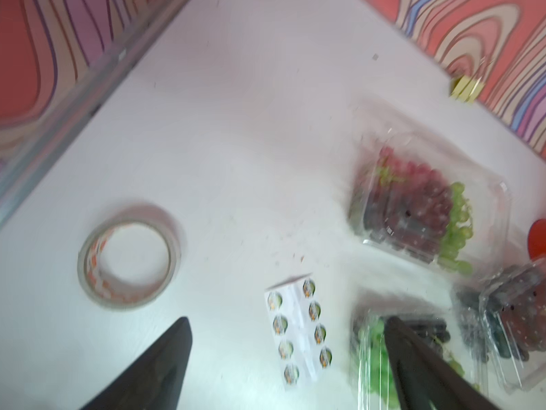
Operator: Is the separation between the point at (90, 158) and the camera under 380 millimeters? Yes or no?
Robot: Yes
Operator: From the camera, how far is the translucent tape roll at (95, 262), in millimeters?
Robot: Looking through the camera, the translucent tape roll at (95, 262) is about 262 millimeters away.
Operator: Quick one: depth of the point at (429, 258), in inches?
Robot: The distance from the camera to the point at (429, 258) is 11.7 inches.
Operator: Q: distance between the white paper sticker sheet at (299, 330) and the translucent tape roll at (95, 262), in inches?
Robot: A straight line from the white paper sticker sheet at (299, 330) to the translucent tape roll at (95, 262) would be 9.8 inches long.
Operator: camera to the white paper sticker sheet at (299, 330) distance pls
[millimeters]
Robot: Measured from the camera, the white paper sticker sheet at (299, 330) is 301 millimeters away.
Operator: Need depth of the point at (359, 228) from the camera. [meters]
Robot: The point at (359, 228) lies at roughly 0.284 meters from the camera.
